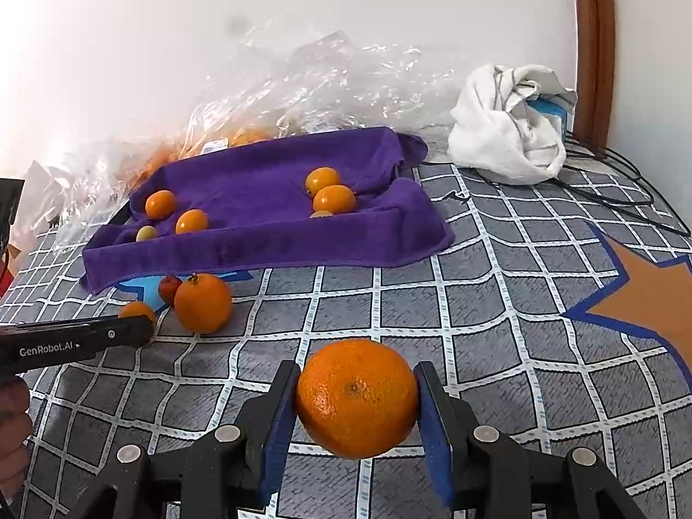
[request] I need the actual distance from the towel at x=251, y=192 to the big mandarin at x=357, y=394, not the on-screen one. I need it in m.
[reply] 0.326
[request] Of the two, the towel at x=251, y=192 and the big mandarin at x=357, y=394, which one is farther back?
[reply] towel
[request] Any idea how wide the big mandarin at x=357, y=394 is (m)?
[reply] 0.037
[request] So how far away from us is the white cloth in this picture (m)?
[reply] 0.283
